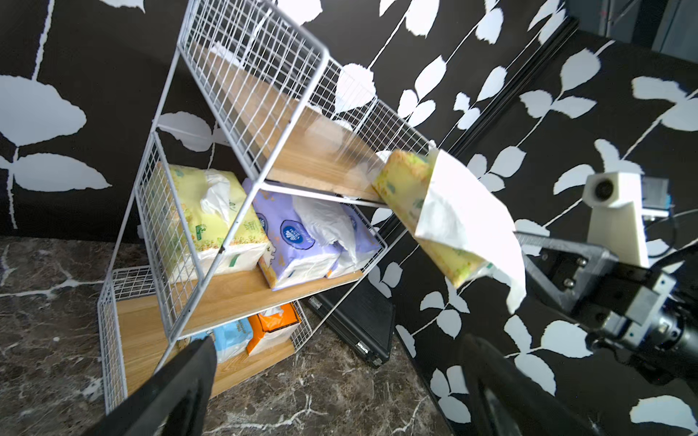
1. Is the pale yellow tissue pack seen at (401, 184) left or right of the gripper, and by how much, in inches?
right by 2.2 in
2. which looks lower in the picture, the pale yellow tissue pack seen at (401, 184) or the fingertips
the fingertips
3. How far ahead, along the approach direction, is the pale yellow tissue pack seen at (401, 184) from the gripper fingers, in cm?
15.9 cm
